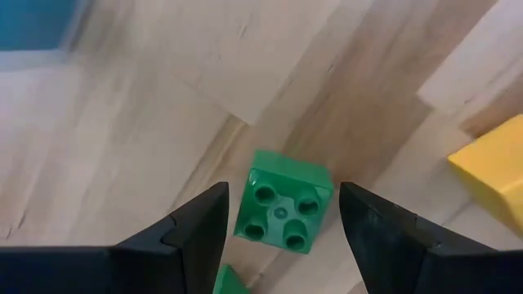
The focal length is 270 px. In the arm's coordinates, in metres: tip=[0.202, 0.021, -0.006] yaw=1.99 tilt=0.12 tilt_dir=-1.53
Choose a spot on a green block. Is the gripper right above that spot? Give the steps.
Green block: pixel (289, 187)
Spot straight below the gripper: (287, 195)
Error right in the image ≈ 0.000 m
Error up in the image ≈ 0.010 m
Image right, in the arm's axes = (cos(yaw), sin(yaw)) = (cos(1.99), sin(1.99)) = (-0.407, 0.913)
Image up, in the arm's axes = (-sin(yaw), cos(yaw)) = (-0.913, -0.407)
Move = error right · image right + error up · image up = 0.000 · (-0.407, 0.913) + 0.010 · (-0.913, -0.407) = (-0.009, -0.004) m
Goal = tip + move = (0.202, 0.021) + (-0.009, -0.004) = (0.193, 0.017) m
Length of the move = √((-0.009)² + (-0.004)²) = 0.010 m
Lined up (within 0.02 m)? 0.010 < 0.02, so yes
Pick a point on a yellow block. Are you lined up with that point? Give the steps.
Yellow block: pixel (487, 162)
Spot straight below the gripper: (287, 195)
Error right in the image ≈ 0.067 m
Error up in the image ≈ 0.020 m
Image right, in the arm's axes = (cos(yaw), sin(yaw)) = (cos(1.99), sin(1.99)) = (-0.407, 0.913)
Image up, in the arm's axes = (-sin(yaw), cos(yaw)) = (-0.913, -0.407)
Move = error right · image right + error up · image up = 0.067 · (-0.407, 0.913) + 0.020 · (-0.913, -0.407) = (-0.046, 0.053) m
Goal = tip + move = (0.202, 0.021) + (-0.046, 0.053) = (0.156, 0.074) m
Length of the move = √((-0.046)² + 0.053²) = 0.070 m
Lined up (within 0.02 m)? 0.070 ≥ 0.02, so no
